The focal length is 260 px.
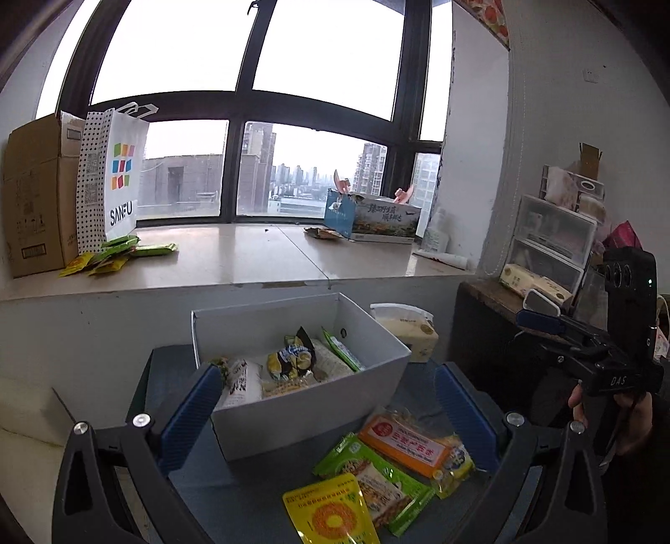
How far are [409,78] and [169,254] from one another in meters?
1.245

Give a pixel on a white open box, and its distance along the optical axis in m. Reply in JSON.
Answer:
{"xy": [251, 422], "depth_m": 0.253}

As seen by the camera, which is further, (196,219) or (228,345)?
(196,219)

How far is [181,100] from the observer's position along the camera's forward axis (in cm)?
62.4

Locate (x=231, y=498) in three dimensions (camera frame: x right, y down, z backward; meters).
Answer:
(-0.120, 0.255, -0.219)

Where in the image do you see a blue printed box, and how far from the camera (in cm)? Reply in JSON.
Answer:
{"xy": [372, 218], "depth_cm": 87.3}

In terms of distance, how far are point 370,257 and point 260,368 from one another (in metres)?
0.462

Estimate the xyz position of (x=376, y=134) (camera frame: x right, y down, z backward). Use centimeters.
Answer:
(20.2, -68.4, -97.4)

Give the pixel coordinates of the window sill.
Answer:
(260, 252)

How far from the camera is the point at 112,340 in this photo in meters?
0.381

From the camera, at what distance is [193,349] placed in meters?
0.455

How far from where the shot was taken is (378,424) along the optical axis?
1.077 feet

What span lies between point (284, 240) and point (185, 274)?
36.2 cm

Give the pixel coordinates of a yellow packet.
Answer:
[331,514]

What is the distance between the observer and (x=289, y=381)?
387 mm

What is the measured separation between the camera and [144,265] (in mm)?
470

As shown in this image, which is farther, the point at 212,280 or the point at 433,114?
the point at 433,114

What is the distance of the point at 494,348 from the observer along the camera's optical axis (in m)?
1.183

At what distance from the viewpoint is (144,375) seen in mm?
435

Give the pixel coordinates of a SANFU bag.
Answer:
(112, 179)

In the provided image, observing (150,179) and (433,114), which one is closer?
(150,179)

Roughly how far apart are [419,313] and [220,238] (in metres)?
0.587

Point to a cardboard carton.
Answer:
(38, 200)
